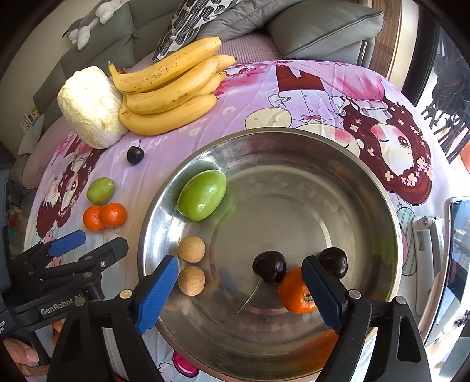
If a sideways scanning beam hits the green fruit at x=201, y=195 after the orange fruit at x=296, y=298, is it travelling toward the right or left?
left

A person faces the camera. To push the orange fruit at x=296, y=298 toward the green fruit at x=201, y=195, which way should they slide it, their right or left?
right

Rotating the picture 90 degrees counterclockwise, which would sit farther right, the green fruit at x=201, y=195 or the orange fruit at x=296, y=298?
the orange fruit

